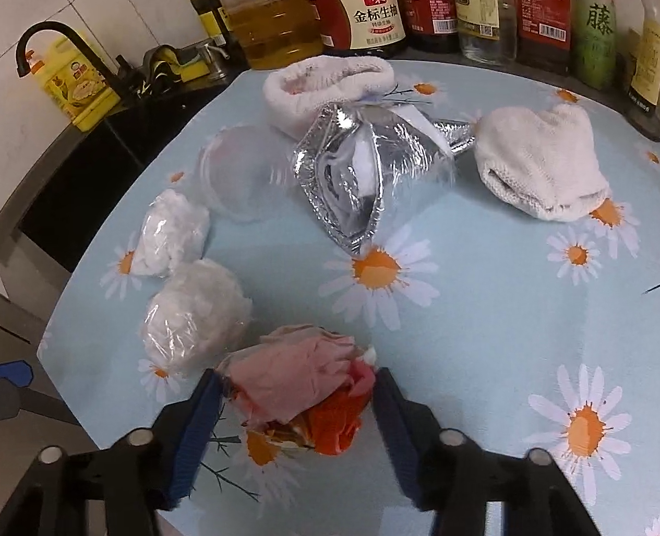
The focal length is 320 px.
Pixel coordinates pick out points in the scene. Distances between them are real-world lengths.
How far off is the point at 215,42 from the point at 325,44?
17.5 cm

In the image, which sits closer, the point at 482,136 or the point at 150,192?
the point at 482,136

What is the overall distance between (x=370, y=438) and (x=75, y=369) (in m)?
0.212

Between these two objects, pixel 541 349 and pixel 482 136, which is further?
pixel 482 136

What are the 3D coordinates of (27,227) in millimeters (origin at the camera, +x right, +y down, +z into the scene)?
(-583, -99, 413)

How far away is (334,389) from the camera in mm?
102

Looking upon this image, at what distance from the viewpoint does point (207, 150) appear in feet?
0.562

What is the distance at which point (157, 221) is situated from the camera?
0.544 feet

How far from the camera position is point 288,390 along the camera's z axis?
0.328 ft

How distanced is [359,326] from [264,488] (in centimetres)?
8.6

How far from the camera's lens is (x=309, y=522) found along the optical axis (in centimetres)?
10.2

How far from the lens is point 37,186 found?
44.1cm

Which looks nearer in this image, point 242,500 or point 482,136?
point 242,500

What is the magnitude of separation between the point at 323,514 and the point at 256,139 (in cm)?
20.7

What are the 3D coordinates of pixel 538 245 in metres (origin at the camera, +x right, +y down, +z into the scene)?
(0.114, -0.015, 0.148)

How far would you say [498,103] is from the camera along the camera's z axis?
22.0 centimetres

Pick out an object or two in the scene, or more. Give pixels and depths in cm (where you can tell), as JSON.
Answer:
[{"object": "faucet", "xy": [87, 51]}, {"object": "clear lid", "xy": [240, 171]}, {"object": "crushed foil tray", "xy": [359, 181], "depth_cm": 13.2}, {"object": "daisy tablecloth", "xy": [479, 348], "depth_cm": 13.0}]

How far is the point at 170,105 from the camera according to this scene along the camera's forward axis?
0.429 m
